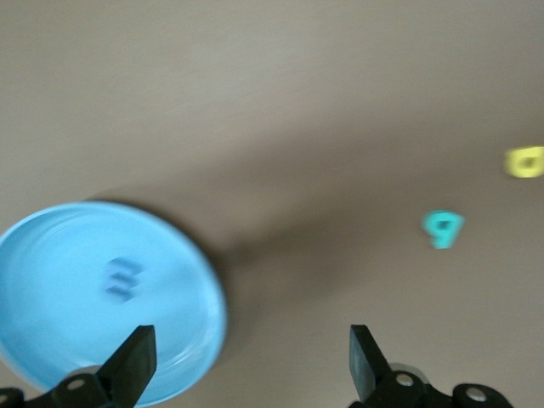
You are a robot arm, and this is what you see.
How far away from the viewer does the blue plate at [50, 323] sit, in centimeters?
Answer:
29.2 centimeters
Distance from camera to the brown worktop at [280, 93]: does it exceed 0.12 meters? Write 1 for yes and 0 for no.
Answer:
1
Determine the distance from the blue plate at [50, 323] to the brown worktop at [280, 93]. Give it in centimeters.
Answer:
28.3 centimeters
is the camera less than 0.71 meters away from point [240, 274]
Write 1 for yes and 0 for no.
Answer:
1
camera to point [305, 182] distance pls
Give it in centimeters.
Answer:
27.3 centimeters
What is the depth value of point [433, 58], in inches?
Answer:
9.8 inches
